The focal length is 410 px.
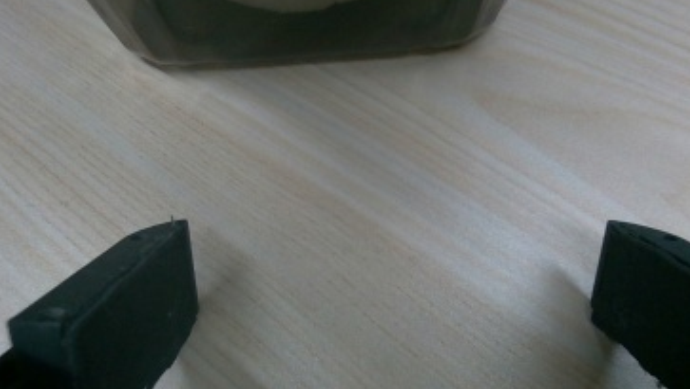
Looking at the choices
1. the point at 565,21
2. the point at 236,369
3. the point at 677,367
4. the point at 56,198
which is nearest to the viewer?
the point at 677,367

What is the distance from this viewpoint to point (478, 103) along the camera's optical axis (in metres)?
0.124

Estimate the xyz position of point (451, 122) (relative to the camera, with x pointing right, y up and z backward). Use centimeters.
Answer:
(3.1, 2.1, -12.1)

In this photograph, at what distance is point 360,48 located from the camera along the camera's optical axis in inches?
5.05

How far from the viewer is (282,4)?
0.361 ft

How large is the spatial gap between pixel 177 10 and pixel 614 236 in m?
0.114

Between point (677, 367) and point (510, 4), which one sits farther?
point (510, 4)

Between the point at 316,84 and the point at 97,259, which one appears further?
the point at 316,84

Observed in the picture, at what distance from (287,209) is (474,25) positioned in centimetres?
7.9

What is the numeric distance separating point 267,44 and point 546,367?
11.2 cm

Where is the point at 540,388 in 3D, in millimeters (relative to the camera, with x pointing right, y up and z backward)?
(43, -42, -87)

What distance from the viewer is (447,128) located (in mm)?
120

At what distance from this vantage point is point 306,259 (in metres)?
0.103

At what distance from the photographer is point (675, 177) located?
0.110 metres

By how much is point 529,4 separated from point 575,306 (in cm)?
10.6

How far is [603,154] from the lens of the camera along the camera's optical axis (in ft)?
0.376

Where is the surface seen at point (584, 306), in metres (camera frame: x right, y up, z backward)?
(0.057, -0.027, -0.095)

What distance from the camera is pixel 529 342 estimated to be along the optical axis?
92mm

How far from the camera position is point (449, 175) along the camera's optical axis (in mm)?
113

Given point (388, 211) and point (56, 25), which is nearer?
point (388, 211)

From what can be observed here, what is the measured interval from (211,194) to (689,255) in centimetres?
10.4

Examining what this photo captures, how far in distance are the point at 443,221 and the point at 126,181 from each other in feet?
0.286

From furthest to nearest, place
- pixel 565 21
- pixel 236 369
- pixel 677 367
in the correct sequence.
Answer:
pixel 565 21, pixel 236 369, pixel 677 367
